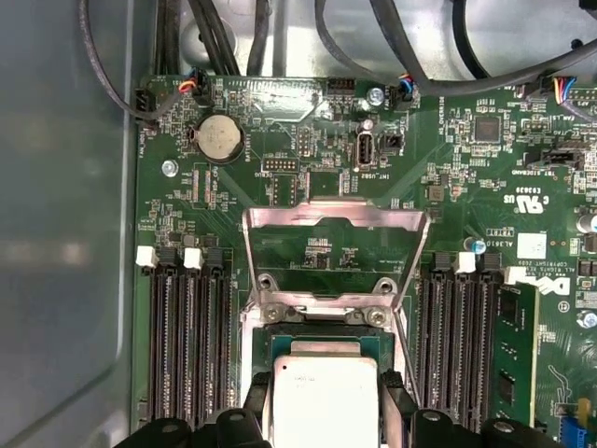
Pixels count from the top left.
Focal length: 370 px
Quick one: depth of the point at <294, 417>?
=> approximately 14.7cm
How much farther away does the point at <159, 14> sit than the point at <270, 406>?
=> approximately 3.6cm
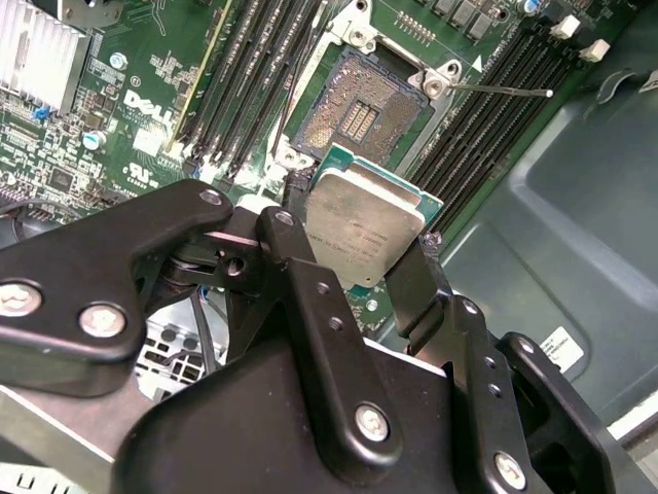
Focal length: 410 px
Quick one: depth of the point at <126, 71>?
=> approximately 20.6cm
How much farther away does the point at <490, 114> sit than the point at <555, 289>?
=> approximately 4.6cm
